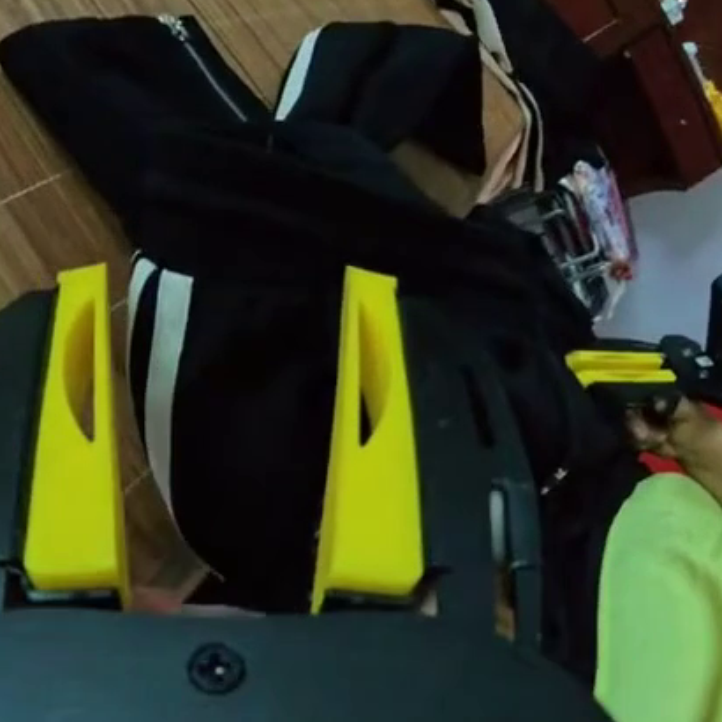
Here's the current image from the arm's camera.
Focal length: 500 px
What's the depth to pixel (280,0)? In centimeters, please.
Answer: ~35.5 cm
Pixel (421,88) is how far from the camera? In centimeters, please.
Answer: ~33.0 cm
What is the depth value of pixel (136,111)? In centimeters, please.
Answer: ~19.9 cm
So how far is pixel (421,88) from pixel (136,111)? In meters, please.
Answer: ~0.217 m
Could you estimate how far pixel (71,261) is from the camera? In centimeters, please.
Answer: ~19.1 cm
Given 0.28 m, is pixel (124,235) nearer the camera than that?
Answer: yes
